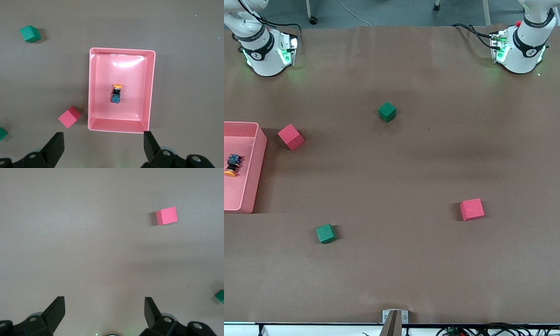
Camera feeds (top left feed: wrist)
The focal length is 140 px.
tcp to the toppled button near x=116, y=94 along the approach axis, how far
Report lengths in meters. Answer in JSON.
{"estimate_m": 0.413}
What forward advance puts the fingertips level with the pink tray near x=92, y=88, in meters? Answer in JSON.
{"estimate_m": 0.405}
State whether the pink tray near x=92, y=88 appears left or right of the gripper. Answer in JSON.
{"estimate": "left"}
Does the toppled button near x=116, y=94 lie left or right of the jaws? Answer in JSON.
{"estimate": "right"}
